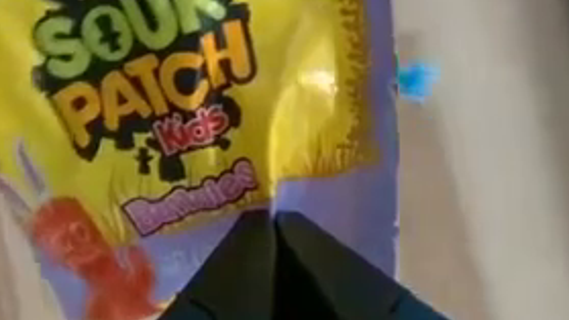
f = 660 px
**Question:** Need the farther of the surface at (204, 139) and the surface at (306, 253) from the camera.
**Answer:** surface at (204, 139)

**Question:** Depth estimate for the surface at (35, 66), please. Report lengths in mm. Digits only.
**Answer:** 106

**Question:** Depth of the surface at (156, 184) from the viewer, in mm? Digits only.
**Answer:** 114

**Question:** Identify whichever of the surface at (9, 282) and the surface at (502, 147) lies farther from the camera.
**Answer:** surface at (502, 147)

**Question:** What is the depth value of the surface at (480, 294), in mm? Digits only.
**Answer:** 277

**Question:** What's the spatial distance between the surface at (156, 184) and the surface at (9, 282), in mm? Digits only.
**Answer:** 150

